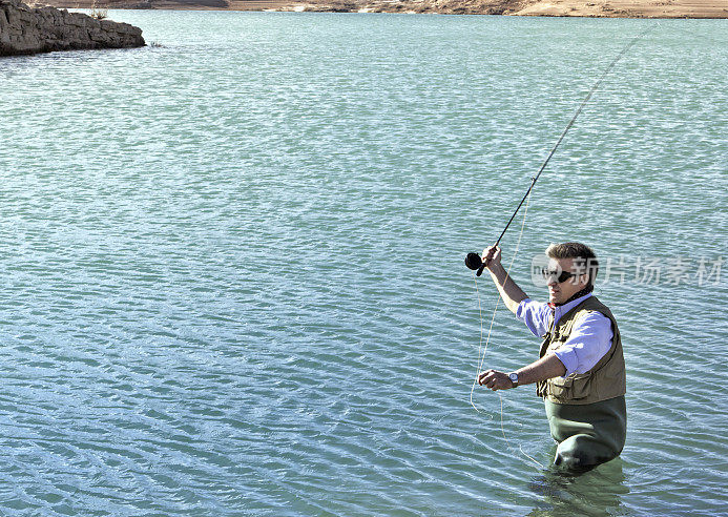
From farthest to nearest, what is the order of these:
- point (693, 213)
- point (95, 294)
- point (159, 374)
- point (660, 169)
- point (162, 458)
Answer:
1. point (660, 169)
2. point (693, 213)
3. point (95, 294)
4. point (159, 374)
5. point (162, 458)

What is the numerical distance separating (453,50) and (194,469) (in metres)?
47.9

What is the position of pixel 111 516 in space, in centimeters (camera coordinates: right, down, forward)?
(-174, 178, 673)

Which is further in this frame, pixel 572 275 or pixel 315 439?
pixel 315 439

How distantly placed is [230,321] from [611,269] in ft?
16.6

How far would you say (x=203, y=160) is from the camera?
67.9 feet

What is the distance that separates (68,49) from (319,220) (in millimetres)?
37596

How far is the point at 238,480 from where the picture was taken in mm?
7245

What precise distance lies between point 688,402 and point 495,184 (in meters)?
10.1

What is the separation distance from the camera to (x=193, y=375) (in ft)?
29.9

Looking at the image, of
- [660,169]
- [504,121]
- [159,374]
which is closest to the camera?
[159,374]

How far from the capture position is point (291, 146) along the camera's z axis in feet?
74.0

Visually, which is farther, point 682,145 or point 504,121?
point 504,121

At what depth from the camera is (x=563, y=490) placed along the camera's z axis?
7.00m

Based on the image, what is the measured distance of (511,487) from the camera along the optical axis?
23.4 ft

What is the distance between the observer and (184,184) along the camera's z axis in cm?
1811

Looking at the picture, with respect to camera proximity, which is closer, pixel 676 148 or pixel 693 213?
pixel 693 213

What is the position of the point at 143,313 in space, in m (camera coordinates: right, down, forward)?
(-2.45, 0.61, 10.90)

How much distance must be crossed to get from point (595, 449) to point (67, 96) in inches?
1078

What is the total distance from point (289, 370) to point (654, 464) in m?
3.46

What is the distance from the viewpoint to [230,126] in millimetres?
25491

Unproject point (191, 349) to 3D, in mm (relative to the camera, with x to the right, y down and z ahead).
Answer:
(-1723, 909, 9808)

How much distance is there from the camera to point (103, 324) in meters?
10.5
